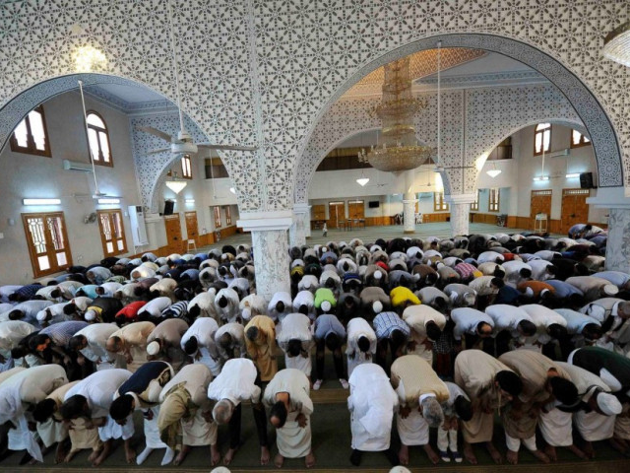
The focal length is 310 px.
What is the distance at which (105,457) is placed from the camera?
251 cm

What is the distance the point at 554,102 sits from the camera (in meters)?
8.34

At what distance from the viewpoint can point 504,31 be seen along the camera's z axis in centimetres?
380

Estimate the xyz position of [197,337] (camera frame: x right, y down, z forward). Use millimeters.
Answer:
(-1239, 1058, 3236)

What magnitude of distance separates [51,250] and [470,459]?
26.9ft

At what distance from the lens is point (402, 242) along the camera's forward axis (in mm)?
7822

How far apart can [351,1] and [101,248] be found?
8.01m

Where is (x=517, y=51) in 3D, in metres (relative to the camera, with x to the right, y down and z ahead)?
(2.56, -2.34, 4.04)

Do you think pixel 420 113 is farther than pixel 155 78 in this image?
Yes

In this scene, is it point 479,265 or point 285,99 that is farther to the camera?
point 479,265

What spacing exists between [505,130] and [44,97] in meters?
10.1

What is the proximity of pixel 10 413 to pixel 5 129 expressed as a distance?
430cm

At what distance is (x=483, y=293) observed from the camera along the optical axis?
438cm

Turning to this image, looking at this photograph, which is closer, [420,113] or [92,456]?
[92,456]

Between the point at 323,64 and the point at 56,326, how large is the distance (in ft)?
14.5

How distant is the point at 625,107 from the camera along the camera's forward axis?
4037 mm

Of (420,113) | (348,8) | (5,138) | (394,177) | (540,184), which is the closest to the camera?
(348,8)

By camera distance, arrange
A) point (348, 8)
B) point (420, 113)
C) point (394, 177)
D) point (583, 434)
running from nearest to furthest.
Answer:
1. point (583, 434)
2. point (348, 8)
3. point (420, 113)
4. point (394, 177)

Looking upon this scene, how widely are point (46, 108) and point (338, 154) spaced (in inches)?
442

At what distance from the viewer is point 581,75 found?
3.91 metres

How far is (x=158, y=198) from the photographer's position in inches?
399

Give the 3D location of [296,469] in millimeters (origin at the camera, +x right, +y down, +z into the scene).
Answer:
(-142, 1765, 2364)

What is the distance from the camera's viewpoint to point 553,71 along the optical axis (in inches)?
160
